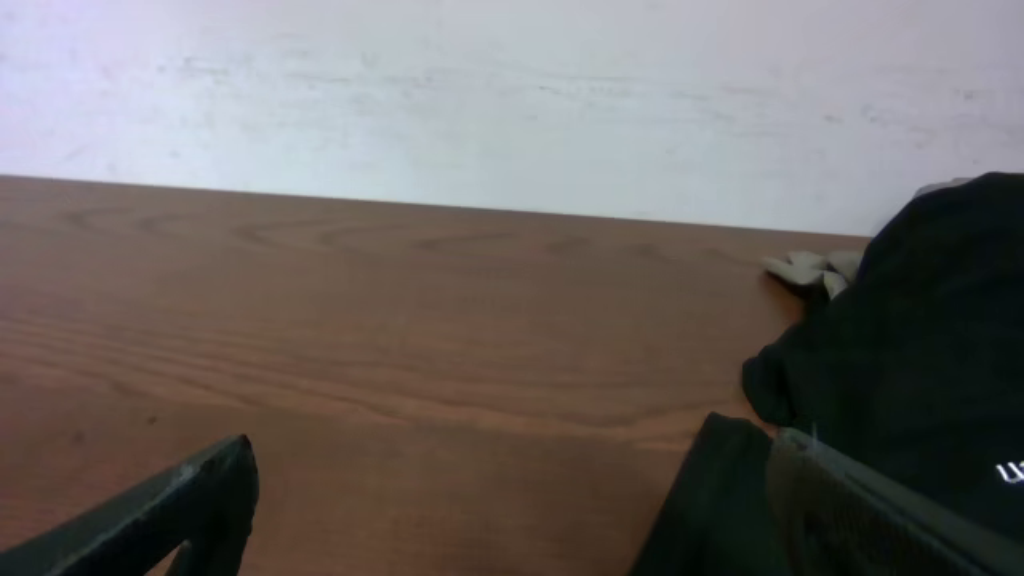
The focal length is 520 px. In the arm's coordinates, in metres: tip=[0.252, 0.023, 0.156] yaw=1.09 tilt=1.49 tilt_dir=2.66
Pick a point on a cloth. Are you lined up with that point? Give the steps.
Cloth: at (893, 373)
Going straight down, the gripper lands: below the image
Error right in the image ≈ 0.209 m
Error up in the image ≈ 0.157 m
Image right, in the arm's axes = (cos(yaw), sin(yaw)) = (cos(1.09), sin(1.09)) = (0.462, 0.887)
Image up, in the arm's axes = (-sin(yaw), cos(yaw)) = (-0.887, 0.462)
Move = error right * image right + error up * image up = 0.209 * (0.462, 0.887) + 0.157 * (-0.887, 0.462) = (-0.043, 0.258) m
New position = tip + move = (0.252, 0.023) + (-0.043, 0.258) = (0.209, 0.281) m
Distance to move = sqrt((-0.043)^2 + 0.258^2) = 0.262 m
Lined up (within 0.02 m)? 0.262 >= 0.02, so no
